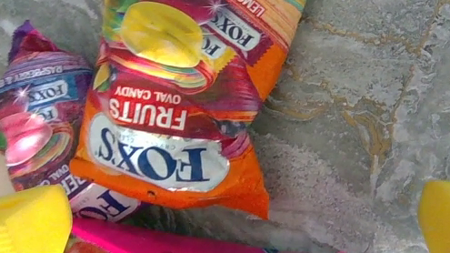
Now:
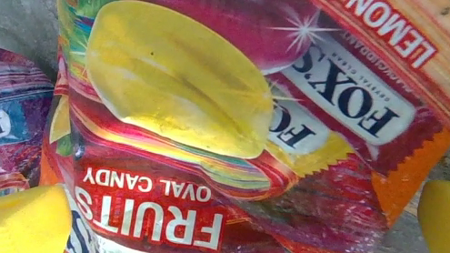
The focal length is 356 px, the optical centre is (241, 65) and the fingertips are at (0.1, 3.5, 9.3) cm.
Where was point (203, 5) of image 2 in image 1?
[174, 0]
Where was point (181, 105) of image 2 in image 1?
[164, 43]
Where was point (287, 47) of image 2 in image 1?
[208, 13]
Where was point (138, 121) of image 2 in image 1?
[145, 54]
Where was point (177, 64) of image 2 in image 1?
[163, 26]
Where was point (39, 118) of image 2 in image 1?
[84, 86]
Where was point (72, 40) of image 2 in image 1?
[113, 24]
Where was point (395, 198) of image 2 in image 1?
[259, 79]
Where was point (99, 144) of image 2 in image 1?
[125, 71]
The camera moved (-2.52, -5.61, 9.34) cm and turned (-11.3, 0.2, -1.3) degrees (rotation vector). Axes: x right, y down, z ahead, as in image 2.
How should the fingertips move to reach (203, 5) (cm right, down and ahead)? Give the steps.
Same point in image 1: (174, 0)
Lens distortion: small
With the camera's turn undone = (174, 0) rotated by (11.3, -0.2, 1.3) degrees = (171, -78)
Shift in y = -78 - 5 = -83 px
Pixels from centre = -78 - 65 = -143 px
Depth = (focal length · move down - pixels from centre · move ahead) / shift = (356 · (-5.61) - (-143) · 9.34) / (-83) = (-1997.16 - (-1335.62)) / (-83) = -661.54 / (-83) = 8.0 cm
Right of the camera = (x - centre x) · depth / focal length = (203 - 241) · 8.0 / 356 = -0.9 cm
Down from the camera = (y - centre y) · depth / focal length = (5 - 65) · 8.0 / 356 = -1.3 cm
From the fingertips = (right, down, depth) - fingertips = (-0.9, -1.3, 8.0) - (0.1, 3.5, 9.3) = (-1.0, -4.8, -1.3) cm
Is that point where the fingertips would close? no
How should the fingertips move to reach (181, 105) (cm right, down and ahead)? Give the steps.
Same point in image 1: (164, 43)
Lens distortion: small
With the camera's turn undone = (164, 43) rotated by (11.3, -0.2, 1.3) degrees = (161, -31)
Shift in y = -31 - 105 = -136 px
Pixels from centre = -31 - 65 = -96 px
Depth = (focal length · move down - pixels from centre · move ahead) / shift = (356 · (-5.61) - (-96) · 9.34) / (-136) = (-1997.16 - (-896.64)) / (-136) = -1100.52 / (-136) = 8.1 cm
Right of the camera = (x - centre x) · depth / focal length = (181 - 241) · 8.1 / 356 = -1.4 cm
Down from the camera = (y - centre y) · depth / focal length = (105 - 65) · 8.1 / 356 = 0.9 cm
From the fingertips = (right, down, depth) - fingertips = (-1.4, 0.9, 8.1) - (0.1, 3.5, 9.3) = (-1.5, -2.6, -1.2) cm
Is that point where the fingertips would close? no
